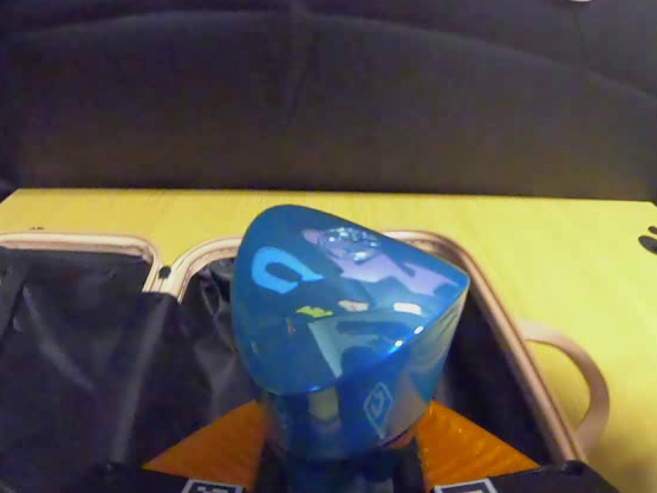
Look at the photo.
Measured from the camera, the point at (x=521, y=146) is 432 millimetres away.
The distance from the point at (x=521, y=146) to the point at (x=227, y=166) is 376 millimetres.
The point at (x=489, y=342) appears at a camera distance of 228 millimetres.
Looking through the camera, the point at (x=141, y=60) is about 303 millimetres away.
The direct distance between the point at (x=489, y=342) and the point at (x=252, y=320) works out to 203 millimetres.
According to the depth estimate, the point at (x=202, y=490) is 63 millimetres from the camera.
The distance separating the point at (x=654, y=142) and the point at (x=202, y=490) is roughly 693 millimetres.
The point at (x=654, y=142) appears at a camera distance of 419 millimetres.
